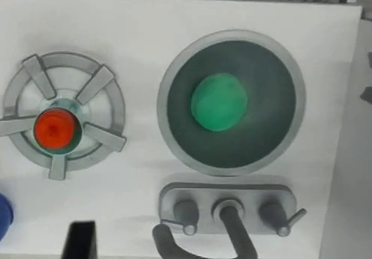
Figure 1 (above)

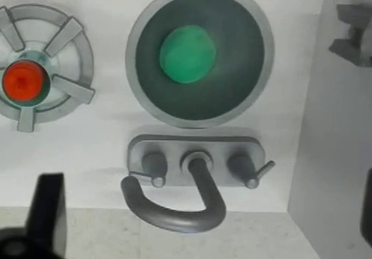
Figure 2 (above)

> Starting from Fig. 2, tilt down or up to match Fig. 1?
up
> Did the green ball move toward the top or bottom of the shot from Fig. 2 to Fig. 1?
bottom
